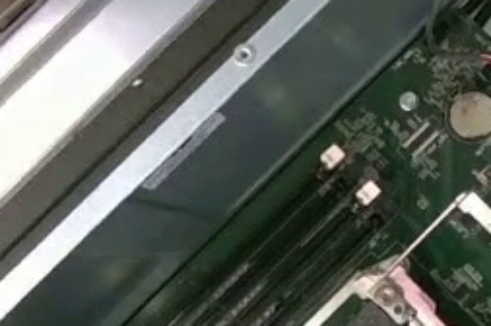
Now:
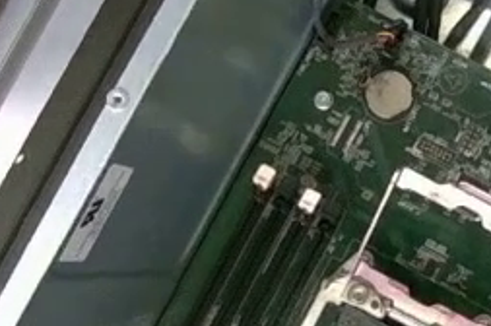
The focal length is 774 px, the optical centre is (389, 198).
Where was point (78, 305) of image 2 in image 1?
[132, 228]
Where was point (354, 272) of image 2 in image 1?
[388, 273]
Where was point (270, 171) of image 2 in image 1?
[339, 153]
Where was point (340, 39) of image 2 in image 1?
[443, 49]
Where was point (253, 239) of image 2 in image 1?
[302, 212]
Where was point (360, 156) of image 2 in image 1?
[427, 164]
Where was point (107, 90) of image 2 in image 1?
[237, 43]
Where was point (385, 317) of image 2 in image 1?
[404, 325]
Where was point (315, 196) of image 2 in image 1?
[374, 190]
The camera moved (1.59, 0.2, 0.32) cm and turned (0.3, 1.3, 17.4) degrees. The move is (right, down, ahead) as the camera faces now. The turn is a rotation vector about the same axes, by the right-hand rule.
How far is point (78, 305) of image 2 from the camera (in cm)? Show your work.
Match in image 1: (132, 228)
Lens distortion: small
With the camera's turn undone = (132, 228) rotated by (-0.3, -1.3, -17.4) degrees = (134, 311)
Parallax in x = 134 - 78 = 56 px
Pixels from centre = 134 - 389 = -255 px
Depth = (focal length * move right - pixels from centre * move ahead) / parallax = (774 * 1.59 - (-255) * 0.32) / 56 = (1230.66 - (-81.6)) / 56 = 1312.26 / 56 = 23.4 cm
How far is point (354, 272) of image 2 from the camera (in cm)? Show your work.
Match in image 1: (388, 273)
Lens distortion: small
With the camera's turn undone = (388, 273) rotated by (-0.3, -1.3, -17.4) degrees = (394, 277)
Parallax in x = 394 - 354 = 40 px
Pixels from centre = 394 - 389 = 5 px
Depth = (focal length * move right - pixels from centre * move ahead) / parallax = (774 * 1.59 - 5 * 0.32) / 40 = (1230.66 - 1.6) / 40 = 1229.06 / 40 = 30.7 cm
